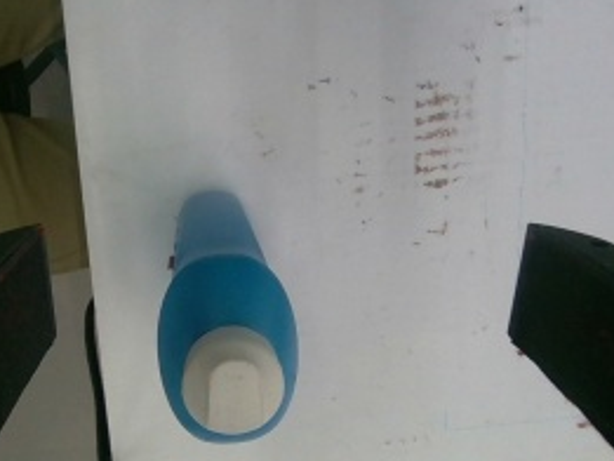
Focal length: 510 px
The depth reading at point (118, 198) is 32.4 centimetres.
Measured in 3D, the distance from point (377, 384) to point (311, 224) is 13.2 centimetres.
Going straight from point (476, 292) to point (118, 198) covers 26.1 centimetres.
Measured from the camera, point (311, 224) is 35.4 centimetres away.
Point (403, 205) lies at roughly 36.4 centimetres from the camera.
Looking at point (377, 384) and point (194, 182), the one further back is point (377, 384).
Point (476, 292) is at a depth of 39.0 centimetres.
